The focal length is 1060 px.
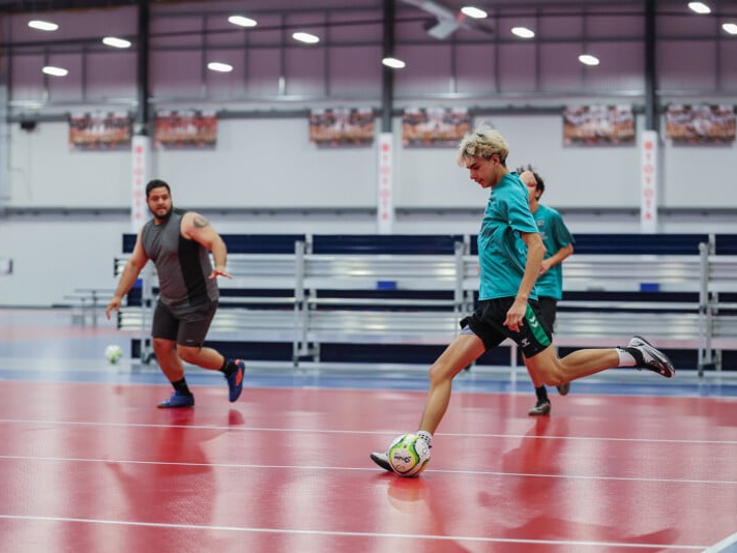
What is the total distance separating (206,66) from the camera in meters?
33.8

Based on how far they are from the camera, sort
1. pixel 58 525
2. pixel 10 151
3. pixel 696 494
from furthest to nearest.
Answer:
pixel 10 151 > pixel 696 494 > pixel 58 525

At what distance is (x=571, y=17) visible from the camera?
3161 cm

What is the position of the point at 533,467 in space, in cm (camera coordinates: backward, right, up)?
(-654, 102, -118)

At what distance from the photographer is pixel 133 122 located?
34664 mm

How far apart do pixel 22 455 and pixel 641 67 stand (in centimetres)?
2761

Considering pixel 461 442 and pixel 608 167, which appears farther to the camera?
pixel 608 167

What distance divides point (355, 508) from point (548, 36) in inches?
1117

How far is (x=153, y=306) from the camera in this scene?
14.1 meters

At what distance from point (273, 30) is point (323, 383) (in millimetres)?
23056

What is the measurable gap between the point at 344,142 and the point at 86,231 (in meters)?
9.67

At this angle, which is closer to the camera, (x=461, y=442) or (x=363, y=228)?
(x=461, y=442)

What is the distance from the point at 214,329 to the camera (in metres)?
14.1

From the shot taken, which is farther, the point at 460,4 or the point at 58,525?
the point at 460,4

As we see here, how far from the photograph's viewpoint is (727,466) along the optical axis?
6.63 m

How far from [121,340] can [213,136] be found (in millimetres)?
14635

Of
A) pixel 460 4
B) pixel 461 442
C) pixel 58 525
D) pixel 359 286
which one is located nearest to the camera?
pixel 58 525

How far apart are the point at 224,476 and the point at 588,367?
91.0 inches

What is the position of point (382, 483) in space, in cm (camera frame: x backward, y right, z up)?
(-596, 8, -116)

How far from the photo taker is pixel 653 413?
31.2 feet

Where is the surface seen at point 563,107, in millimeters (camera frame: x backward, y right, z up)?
(-31767, 5846, 5072)

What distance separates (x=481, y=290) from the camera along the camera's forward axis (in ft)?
20.9

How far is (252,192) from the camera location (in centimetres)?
3398
